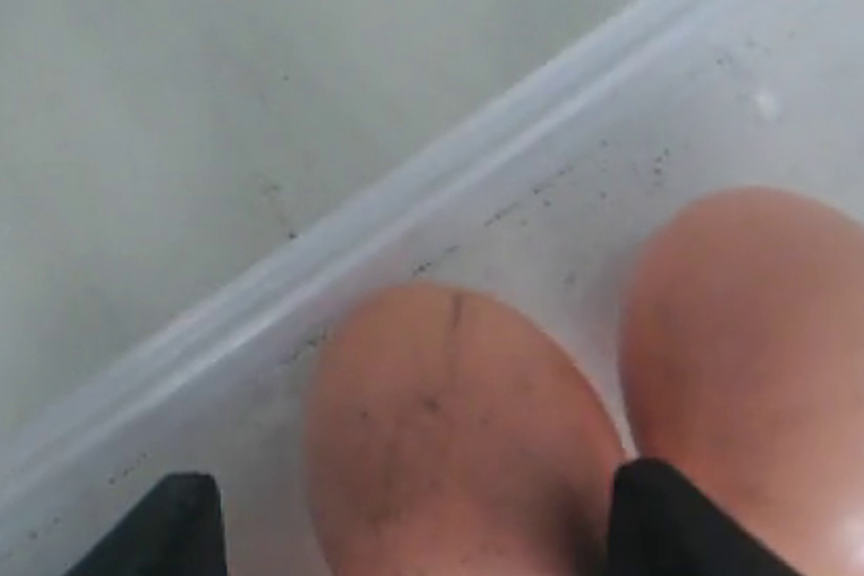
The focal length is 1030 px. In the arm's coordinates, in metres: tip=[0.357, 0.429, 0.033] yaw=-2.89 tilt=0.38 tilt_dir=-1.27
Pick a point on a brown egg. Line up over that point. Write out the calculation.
Brown egg: at (793, 371)
Spot straight below the gripper: (412, 538)
Offset right in the picture ~ 0.048 m
Offset up in the picture ~ 0.021 m
Picture right, in the arm's axes = (cos(yaw), sin(yaw)) = (cos(-2.89), sin(-2.89)) = (-0.969, -0.249)
Picture up, in the arm's axes = (-sin(yaw), cos(yaw)) = (0.249, -0.969)
Move = offset right * picture right + offset up * picture up = 0.048 * (-0.969, -0.249) + 0.021 * (0.249, -0.969) = (-0.041, -0.032) m
Goal = tip + move = (0.357, 0.429) + (-0.041, -0.032) = (0.316, 0.397) m
Length of the move = sqrt((-0.041)**2 + (-0.032)**2) = 0.052 m
Lined up before the move (within 0.02 m)? 0.052 >= 0.02, so no
